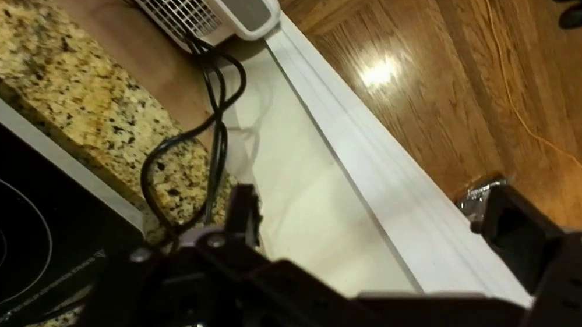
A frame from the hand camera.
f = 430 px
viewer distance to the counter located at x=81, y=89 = 0.431 m
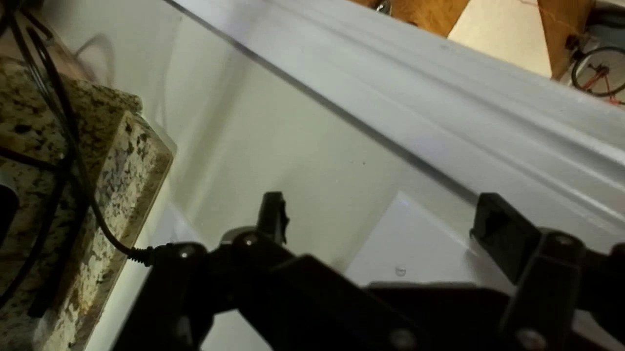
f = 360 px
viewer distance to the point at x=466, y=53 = 0.209 m
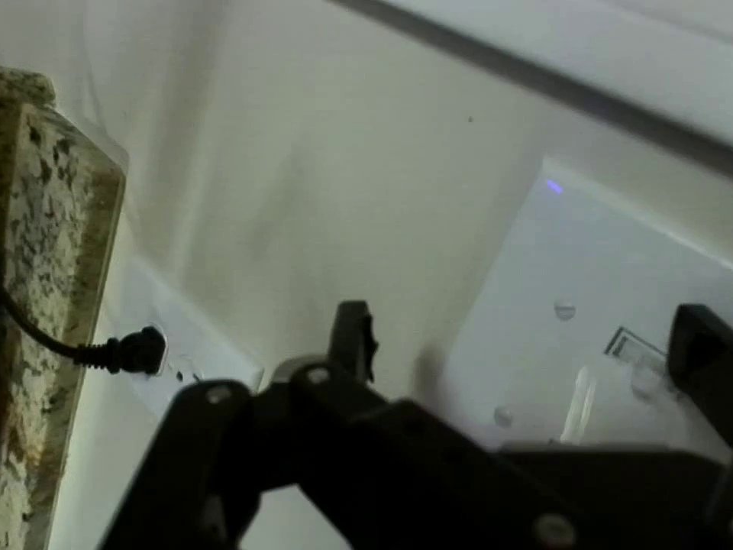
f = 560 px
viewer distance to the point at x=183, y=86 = 0.309 m
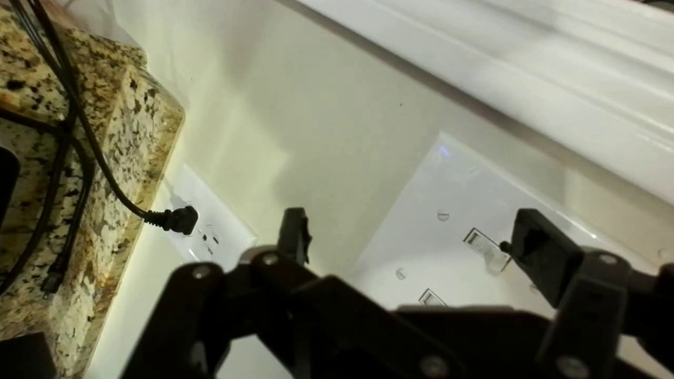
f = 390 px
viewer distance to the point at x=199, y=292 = 0.099 m
